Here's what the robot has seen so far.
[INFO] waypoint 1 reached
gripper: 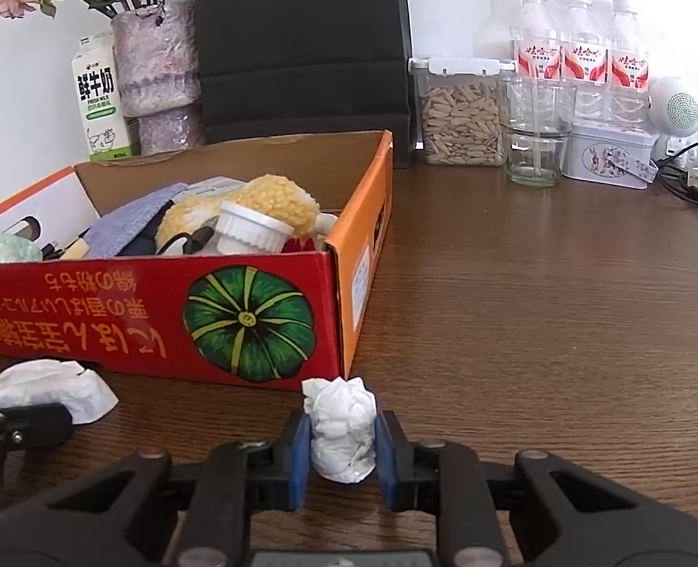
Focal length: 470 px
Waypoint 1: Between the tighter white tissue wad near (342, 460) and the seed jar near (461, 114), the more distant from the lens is the seed jar.
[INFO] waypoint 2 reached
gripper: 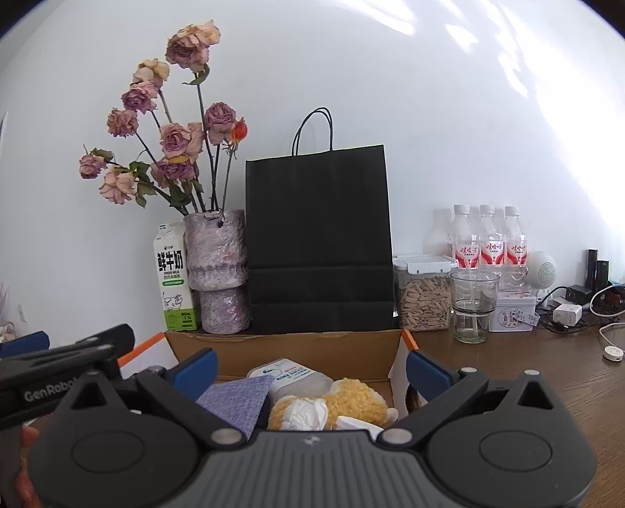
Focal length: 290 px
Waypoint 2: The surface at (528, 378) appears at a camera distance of 7.1 centimeters.
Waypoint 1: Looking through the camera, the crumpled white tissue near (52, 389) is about 18.2 centimeters away.
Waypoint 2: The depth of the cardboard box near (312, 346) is 34.9 centimeters.
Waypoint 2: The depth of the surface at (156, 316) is 71.4 centimeters.
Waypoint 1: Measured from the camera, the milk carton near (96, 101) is 58.4 centimeters away.
